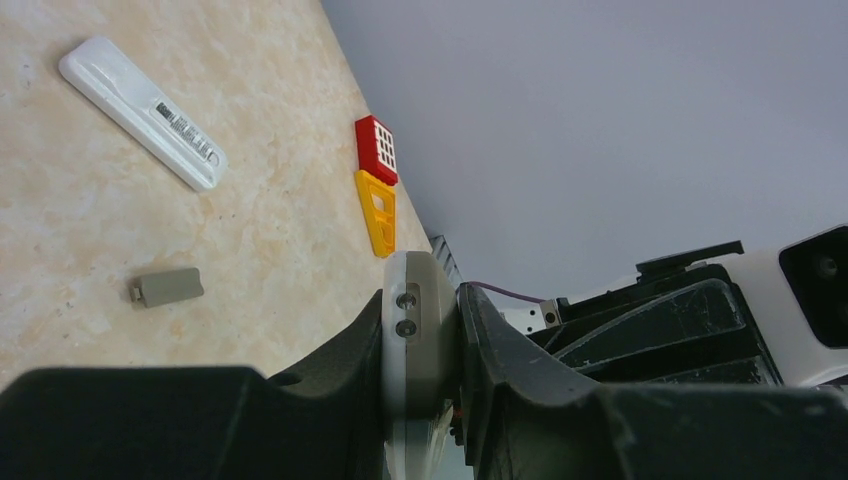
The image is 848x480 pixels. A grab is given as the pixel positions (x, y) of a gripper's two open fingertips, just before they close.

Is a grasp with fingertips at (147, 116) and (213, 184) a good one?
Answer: No

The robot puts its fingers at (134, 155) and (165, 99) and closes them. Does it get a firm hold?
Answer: Yes

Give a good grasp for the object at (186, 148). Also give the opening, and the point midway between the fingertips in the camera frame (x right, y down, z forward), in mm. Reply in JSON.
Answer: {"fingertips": [[99, 139], [151, 74]], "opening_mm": 87, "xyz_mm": [-238, -106, 334]}

